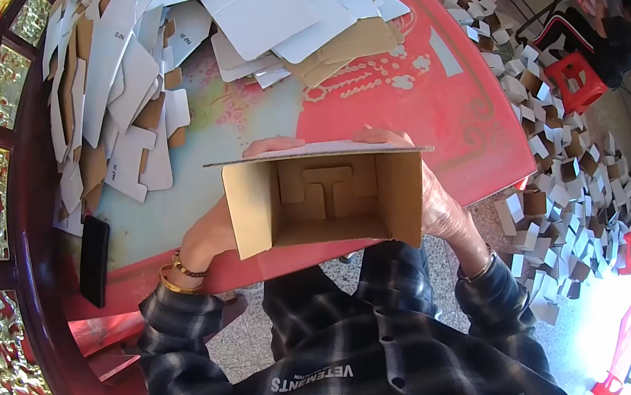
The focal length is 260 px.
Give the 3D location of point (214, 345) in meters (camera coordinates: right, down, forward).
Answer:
(-0.499, 0.753, 1.087)

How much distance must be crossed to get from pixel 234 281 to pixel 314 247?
11.0 cm

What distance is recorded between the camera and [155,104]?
0.297 meters

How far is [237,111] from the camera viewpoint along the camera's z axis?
0.345 meters

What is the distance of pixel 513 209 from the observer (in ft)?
3.186

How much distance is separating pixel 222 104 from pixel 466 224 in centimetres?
36.4

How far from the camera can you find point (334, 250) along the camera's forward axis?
30.4 cm

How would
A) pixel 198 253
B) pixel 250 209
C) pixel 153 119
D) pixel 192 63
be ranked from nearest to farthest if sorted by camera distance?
pixel 250 209, pixel 198 253, pixel 153 119, pixel 192 63

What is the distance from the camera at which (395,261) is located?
22.52 inches

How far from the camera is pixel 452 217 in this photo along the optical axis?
258 millimetres

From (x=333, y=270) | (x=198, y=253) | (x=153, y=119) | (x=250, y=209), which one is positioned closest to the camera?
(x=250, y=209)

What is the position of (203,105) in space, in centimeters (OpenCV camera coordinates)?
(-16.8, -14.2, 35.0)

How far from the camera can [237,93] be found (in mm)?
348

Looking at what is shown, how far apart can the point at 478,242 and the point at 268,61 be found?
361 mm

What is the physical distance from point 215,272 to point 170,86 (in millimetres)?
267

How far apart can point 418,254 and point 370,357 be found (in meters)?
0.349

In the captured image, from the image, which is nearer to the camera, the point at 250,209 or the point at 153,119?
the point at 250,209

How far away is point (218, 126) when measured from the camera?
0.342 m

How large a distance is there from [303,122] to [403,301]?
404 millimetres

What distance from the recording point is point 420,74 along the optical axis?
1.084ft

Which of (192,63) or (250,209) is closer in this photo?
(250,209)

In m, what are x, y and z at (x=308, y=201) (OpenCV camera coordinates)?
(-0.008, 0.004, 0.299)
